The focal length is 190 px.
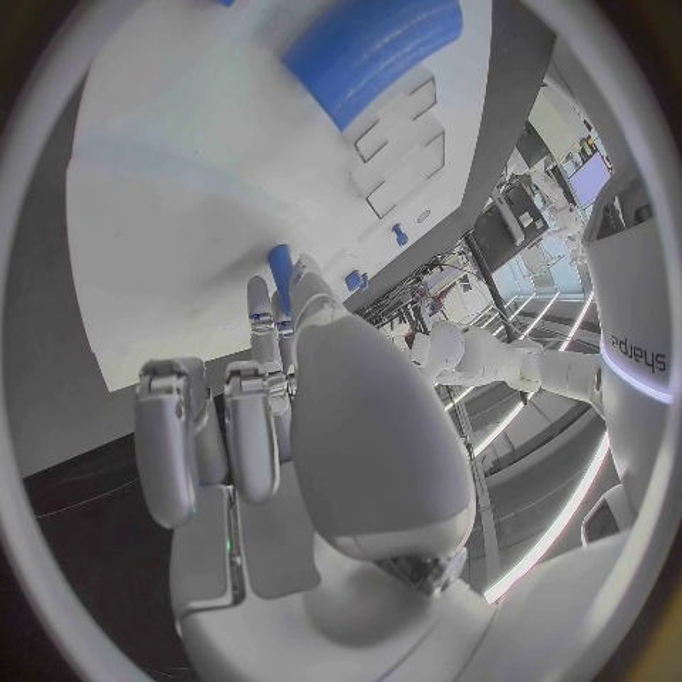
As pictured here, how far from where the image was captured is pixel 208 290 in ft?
0.43

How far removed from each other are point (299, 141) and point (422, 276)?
0.68m

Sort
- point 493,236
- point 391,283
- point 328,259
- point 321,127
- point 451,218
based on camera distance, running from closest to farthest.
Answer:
point 321,127
point 328,259
point 451,218
point 391,283
point 493,236

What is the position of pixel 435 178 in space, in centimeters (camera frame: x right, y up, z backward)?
(10.7, 13.8, -15.9)

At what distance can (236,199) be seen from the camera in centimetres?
8.5

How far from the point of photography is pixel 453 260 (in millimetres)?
736

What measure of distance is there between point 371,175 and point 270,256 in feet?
0.27

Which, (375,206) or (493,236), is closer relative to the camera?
(375,206)

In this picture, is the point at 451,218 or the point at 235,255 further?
the point at 451,218

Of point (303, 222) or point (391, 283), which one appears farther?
point (391, 283)

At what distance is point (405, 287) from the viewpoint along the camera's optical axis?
68.0 cm

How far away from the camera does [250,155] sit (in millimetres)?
70

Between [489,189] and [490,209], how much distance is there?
3.634ft

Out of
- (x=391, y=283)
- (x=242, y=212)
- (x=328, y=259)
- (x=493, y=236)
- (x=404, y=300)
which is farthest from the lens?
(x=493, y=236)

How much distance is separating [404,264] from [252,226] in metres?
0.42

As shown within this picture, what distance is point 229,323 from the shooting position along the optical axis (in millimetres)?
199

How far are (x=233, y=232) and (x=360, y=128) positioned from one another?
90mm

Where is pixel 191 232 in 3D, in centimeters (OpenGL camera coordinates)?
(-8.0, 4.8, -8.2)

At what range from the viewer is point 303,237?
150mm

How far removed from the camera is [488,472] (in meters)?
2.17

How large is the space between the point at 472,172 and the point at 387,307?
0.57 m

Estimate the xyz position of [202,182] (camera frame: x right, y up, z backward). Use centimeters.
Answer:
(-6.2, 5.9, -6.5)

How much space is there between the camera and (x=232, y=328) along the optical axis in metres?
0.22
